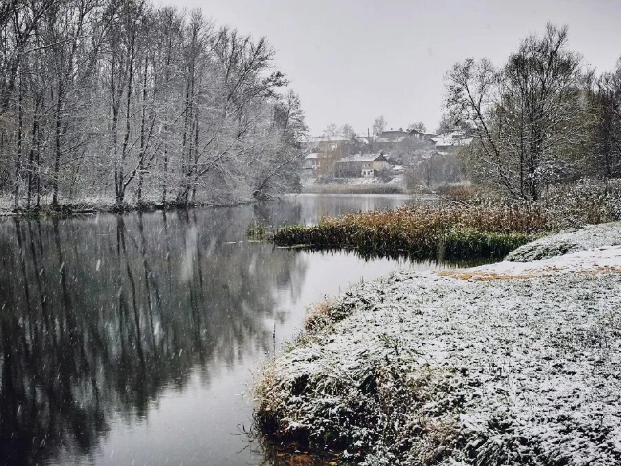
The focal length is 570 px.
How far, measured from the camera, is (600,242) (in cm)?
1113

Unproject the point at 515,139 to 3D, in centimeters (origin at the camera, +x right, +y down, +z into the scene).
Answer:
(909, -414, 2531)

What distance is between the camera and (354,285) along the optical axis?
10018 millimetres

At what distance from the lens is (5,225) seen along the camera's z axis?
924 inches

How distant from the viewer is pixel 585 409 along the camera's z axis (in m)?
3.89

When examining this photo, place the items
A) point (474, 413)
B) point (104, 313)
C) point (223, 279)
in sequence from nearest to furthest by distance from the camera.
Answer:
point (474, 413) < point (104, 313) < point (223, 279)

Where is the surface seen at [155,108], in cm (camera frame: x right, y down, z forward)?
(-899, -722, 3300)

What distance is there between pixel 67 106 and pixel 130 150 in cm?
396

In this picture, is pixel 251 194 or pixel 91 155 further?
pixel 251 194

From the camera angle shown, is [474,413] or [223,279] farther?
[223,279]

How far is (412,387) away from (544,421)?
3.92ft

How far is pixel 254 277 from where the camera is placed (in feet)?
42.5

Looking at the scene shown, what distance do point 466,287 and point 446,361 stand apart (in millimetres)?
2956

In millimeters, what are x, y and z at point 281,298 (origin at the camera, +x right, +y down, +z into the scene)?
(-544, 1237, 10803)

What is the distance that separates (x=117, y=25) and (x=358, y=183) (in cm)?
4919

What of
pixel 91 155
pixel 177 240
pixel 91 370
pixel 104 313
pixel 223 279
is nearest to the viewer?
pixel 91 370

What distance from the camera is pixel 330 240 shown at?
1802cm

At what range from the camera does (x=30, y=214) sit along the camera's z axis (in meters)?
27.2

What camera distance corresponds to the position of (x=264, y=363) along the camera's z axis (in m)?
6.46

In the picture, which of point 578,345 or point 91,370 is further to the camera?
point 91,370

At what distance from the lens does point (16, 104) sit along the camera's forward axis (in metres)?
26.8

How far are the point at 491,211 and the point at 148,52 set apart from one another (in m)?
23.7

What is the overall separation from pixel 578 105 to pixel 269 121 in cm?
2342
